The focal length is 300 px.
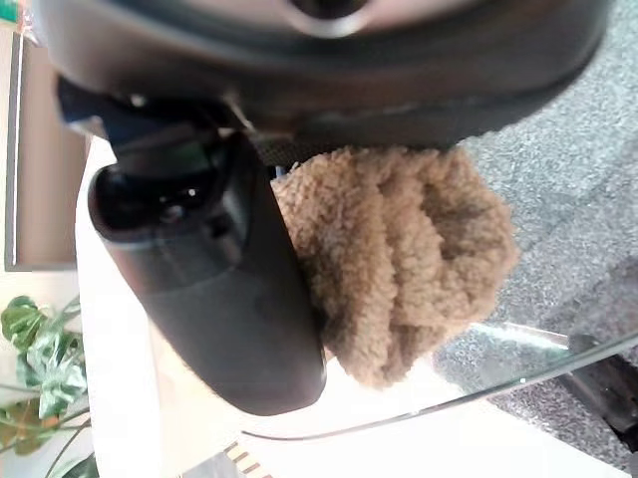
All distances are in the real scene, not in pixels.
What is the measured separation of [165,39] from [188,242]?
0.032 metres

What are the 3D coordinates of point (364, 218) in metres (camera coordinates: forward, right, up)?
(0.071, 0.011, 0.007)

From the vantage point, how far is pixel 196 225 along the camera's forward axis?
0.055 metres

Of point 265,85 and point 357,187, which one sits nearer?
point 265,85

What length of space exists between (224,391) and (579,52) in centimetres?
10.0

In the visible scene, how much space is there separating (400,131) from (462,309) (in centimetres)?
4.3

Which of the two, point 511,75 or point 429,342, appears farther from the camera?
point 429,342

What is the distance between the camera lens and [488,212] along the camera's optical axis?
0.072 m

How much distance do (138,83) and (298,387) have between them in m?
0.076

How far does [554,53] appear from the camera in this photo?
44mm

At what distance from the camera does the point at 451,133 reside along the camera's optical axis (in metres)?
0.062

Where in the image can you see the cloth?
[399,260]

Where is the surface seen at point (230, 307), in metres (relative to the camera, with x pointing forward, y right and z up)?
(0.065, -0.019, -0.013)

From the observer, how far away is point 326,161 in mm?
72

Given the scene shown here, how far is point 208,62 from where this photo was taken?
4.6 centimetres

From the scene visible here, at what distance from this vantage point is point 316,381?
8.2 centimetres

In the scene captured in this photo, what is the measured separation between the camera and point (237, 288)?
0.206 feet
